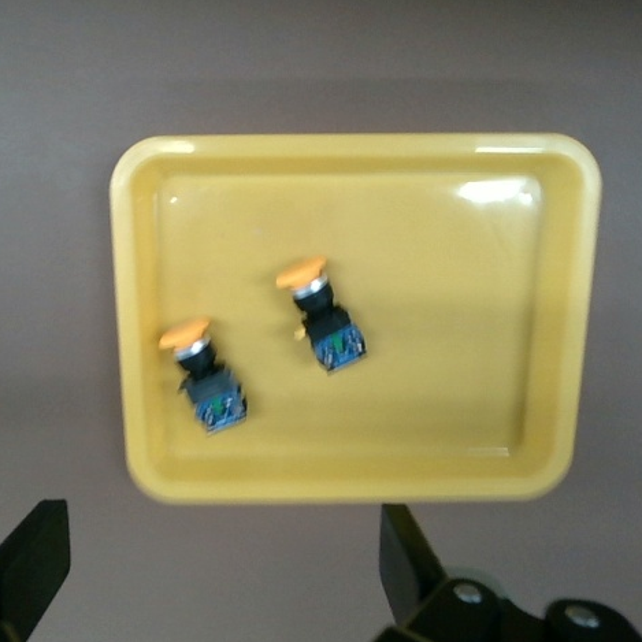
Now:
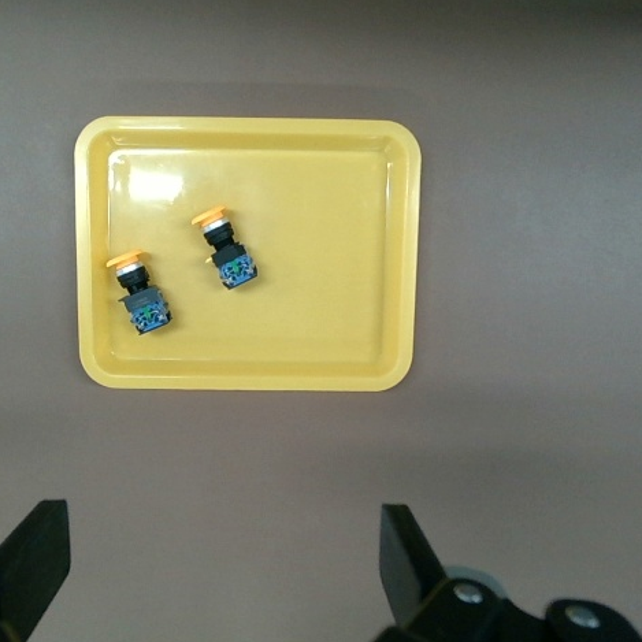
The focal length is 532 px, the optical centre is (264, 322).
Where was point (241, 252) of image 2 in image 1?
[345, 322]
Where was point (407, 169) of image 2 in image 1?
[579, 198]
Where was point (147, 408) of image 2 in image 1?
[216, 516]
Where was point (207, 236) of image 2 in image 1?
[298, 302]
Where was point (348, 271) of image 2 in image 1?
[485, 337]
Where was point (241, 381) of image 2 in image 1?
[344, 488]
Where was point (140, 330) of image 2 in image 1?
[208, 430]
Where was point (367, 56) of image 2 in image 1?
[523, 36]
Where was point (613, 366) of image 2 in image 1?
out of view
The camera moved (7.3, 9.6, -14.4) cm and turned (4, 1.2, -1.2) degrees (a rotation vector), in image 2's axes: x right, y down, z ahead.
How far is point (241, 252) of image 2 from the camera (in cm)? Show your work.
In image 1: (345, 322)
Lens distortion: small
Without the rotation = (345, 322) rotated by (-4, -1.2, 1.2) degrees = (333, 361)
Disparity in y = 361 − 252 = 109 px
Pixels from centre = 361 − 322 = 39 px
Depth = (focal length × move down − pixels from centre × move ahead) ÷ disparity = (532 × 9.6 − 39 × (-14.4)) ÷ 109 = (5107.2 − (-561.6)) ÷ 109 = 5668.8 ÷ 109 = 52.0 cm
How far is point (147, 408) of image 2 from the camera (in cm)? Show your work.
In image 1: (216, 516)
Lens distortion: small
Without the rotation = (216, 516) rotated by (-4, -1.2, 1.2) degrees = (199, 559)
Disparity in y = 559 − 408 = 151 px
Pixels from centre = 559 − 322 = 237 px
Depth = (focal length × move down − pixels from centre × move ahead) ÷ disparity = (532 × 9.6 − 237 × (-14.4)) ÷ 151 = (5107.2 − (-3412.8)) ÷ 151 = 8520 ÷ 151 = 56.4 cm
